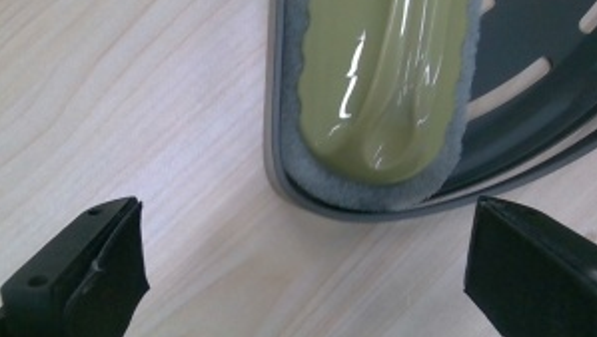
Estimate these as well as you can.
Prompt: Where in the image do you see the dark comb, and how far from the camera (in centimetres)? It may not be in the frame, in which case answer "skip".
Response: skip

Prompt: is there a sponge here
(yes/no)
Response: yes

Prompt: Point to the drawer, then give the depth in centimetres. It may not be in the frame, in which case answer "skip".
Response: skip

